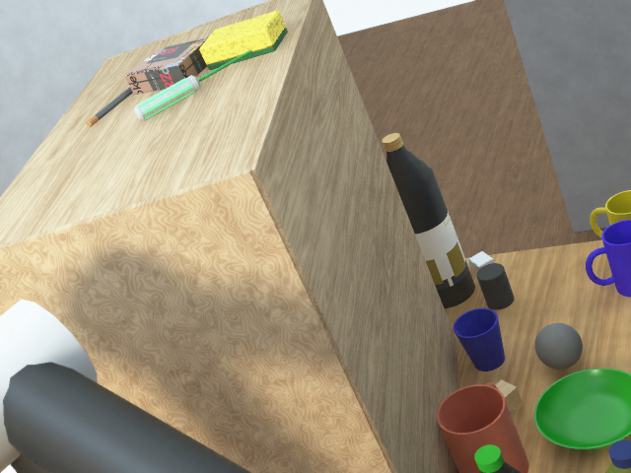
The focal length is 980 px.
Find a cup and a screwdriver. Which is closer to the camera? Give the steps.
Cup: pixel (483, 345), depth ≈ 144.0 cm
Screwdriver: pixel (175, 93), depth ≈ 107.3 cm
Depths: 107.3 < 144.0
Closer: screwdriver
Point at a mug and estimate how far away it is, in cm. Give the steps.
Position in the image: (474, 416)
Edge pixels: (449, 447), (514, 422)
Size in pixels = √((514 - 449)² + (447 - 422)²) = 70 px
Actual size ≈ 8.7 cm
Distance = focal length · actual size / size in pixels = 980 · 8.7 / 70 = 121.8 cm
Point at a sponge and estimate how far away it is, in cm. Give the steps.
Position in the image: (244, 39)
Edge pixels: (201, 53), (285, 27)
Size in pixels = √((285 - 201)² + (53 - 27)²) = 88 px
Actual size ≈ 10.2 cm
Distance = focal length · actual size / size in pixels = 980 · 10.2 / 88 = 113.6 cm
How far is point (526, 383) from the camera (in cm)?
141.8
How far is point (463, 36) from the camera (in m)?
5.277
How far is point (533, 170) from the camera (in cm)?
379.0
